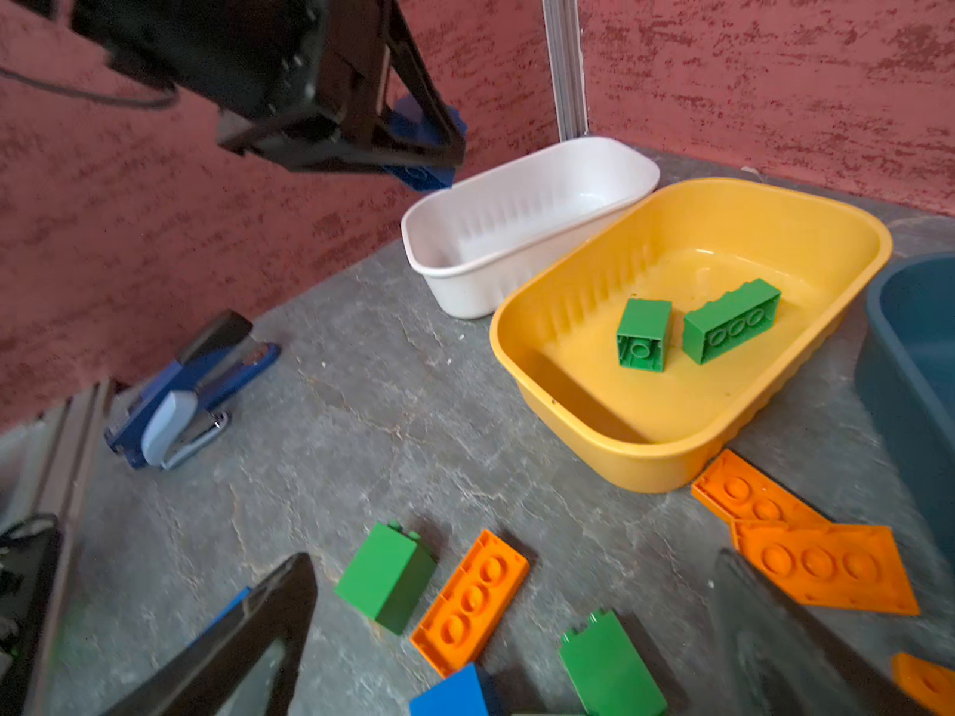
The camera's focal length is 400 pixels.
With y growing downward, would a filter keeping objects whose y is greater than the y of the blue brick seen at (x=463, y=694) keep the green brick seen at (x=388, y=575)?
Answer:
no
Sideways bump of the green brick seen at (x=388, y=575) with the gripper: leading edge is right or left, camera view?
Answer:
left
